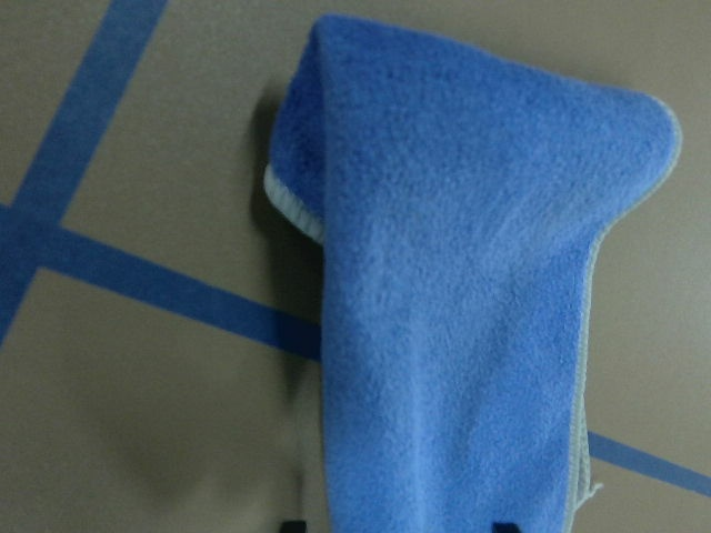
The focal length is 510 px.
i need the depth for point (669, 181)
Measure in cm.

21.7

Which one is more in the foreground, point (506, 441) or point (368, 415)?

point (368, 415)

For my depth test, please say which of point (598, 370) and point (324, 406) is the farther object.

point (598, 370)

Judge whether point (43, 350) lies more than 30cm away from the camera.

Nope.

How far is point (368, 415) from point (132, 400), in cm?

6.1

